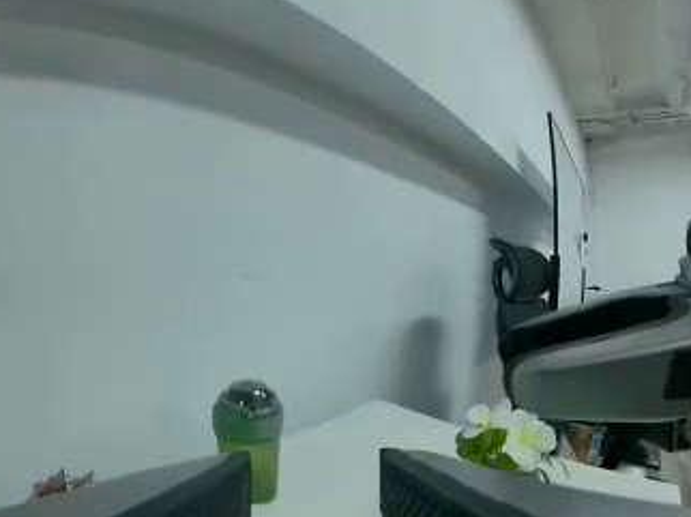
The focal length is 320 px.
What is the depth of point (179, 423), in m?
0.506
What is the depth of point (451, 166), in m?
1.071
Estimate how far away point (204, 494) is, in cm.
7.3
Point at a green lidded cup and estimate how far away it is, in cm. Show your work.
Position in the image: (245, 438)
Edges: (217, 441), (280, 441)
Size in the image = 280 - 217 = 63 px
Real size: about 7.3 cm
Depth = focal length * real size / size in the image = 320 * 7.3 / 63 = 37.1 cm
